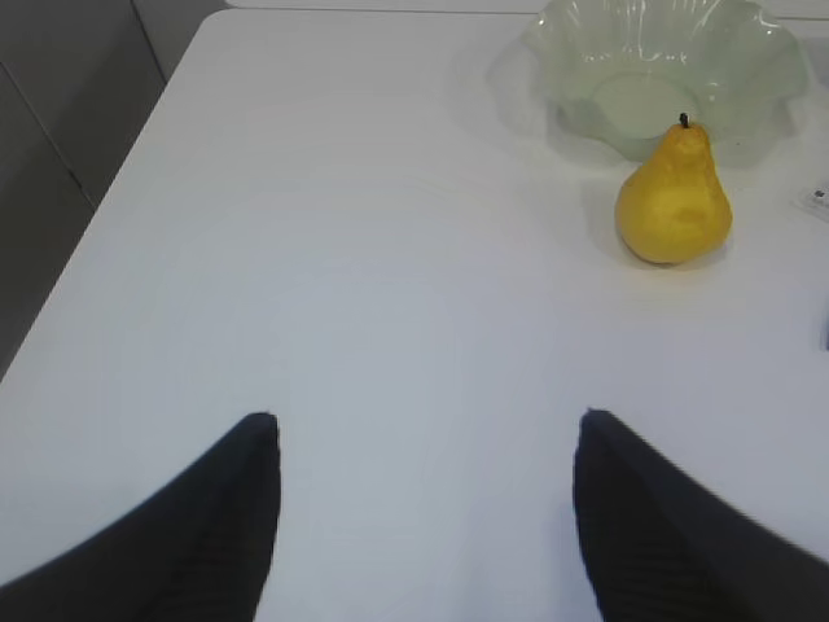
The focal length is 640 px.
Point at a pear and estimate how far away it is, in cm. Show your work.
Pixel: (674, 200)
Edges: (639, 167), (727, 238)
Size in pixels = sqrt((727 - 639)**2 + (238 - 167)**2) = 113 px
Actual size ~ 7.0 cm
Depth = focal length * actual size / size in pixels = 640 * 7.0 / 113 = 39.6 cm
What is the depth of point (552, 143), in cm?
52.3
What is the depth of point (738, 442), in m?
0.35
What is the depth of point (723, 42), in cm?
55.5
